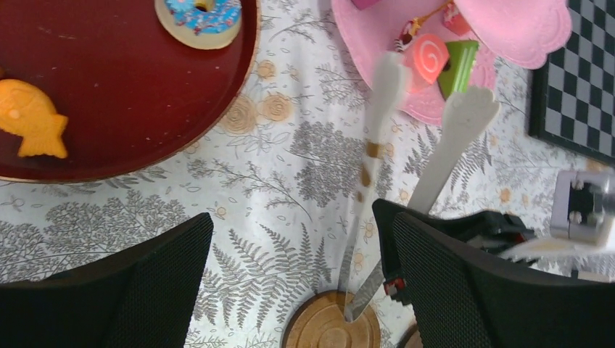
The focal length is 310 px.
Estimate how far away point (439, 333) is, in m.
0.100
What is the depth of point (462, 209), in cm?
40.9
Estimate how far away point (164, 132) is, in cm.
26.9
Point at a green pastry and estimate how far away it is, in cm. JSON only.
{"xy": [458, 65], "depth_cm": 36.5}
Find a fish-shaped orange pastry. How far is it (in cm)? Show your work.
Location: (32, 124)
Edge pixels: (34, 85), (34, 156)
Size in pixels = 156 − 85 = 71 px
Actual size ≈ 5.1 cm
Distance from the camera = focal length × actual size ÷ size in pixels = 310 × 5.1 ÷ 71 = 22.3 cm
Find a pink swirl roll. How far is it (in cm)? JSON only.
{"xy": [428, 59], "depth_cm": 34.8}
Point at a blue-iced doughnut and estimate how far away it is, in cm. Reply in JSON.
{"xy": [199, 18], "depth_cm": 25.4}
